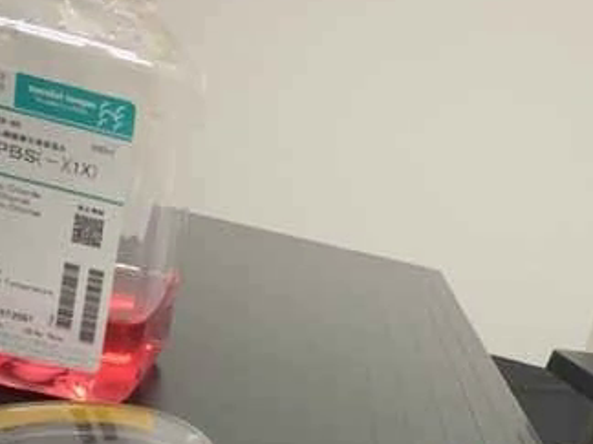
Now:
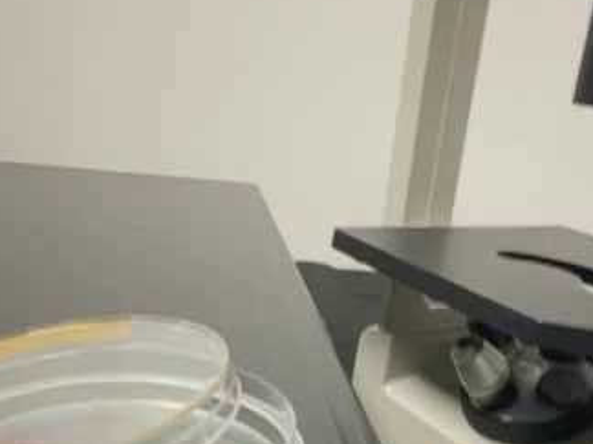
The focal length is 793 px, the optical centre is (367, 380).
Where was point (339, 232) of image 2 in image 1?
[558, 355]
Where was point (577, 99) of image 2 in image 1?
out of view
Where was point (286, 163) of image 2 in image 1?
[453, 246]
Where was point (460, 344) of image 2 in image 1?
out of view
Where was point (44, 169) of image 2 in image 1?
[253, 233]
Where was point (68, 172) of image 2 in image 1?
[274, 239]
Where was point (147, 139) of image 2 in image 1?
[325, 205]
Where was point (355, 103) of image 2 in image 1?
[533, 199]
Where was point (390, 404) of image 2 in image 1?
out of view
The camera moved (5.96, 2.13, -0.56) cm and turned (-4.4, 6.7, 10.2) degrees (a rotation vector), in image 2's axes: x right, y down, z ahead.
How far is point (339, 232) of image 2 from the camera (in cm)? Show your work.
In image 1: (558, 355)
Lens distortion: small
With the camera's turn undone = (558, 355) rotated by (4.4, -6.7, -10.2) degrees = (451, 270)
Parallax in x = 451 − 339 = 112 px
Pixels from centre = 451 − 367 = 84 px
Depth = (focal length × move right − pixels from centre × move ahead) ÷ parallax = (793 × 5.96 − 84 × (-0.56)) ÷ 112 = (4726.28 − (-47.04)) ÷ 112 = 4773.32 ÷ 112 = 42.6 cm
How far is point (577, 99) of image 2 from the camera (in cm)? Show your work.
In image 1: out of view, so can't triangulate
Depth by eye ≈ 37.1 cm
